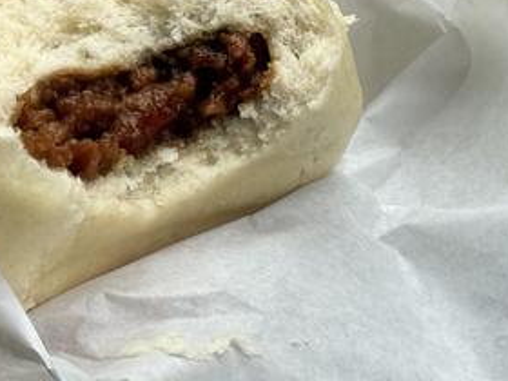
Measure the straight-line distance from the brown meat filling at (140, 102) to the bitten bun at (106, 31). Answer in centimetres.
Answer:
My estimate is 1.3 cm.
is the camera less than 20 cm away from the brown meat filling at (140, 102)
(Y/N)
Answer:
N
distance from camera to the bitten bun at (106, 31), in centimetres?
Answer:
Maybe 39.4 cm.
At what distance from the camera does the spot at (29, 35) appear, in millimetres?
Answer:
Close to 390 mm.
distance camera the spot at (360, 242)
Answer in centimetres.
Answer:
It's 39.9 cm away.
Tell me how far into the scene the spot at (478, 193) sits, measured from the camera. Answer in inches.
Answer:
15.9 in, roughly.
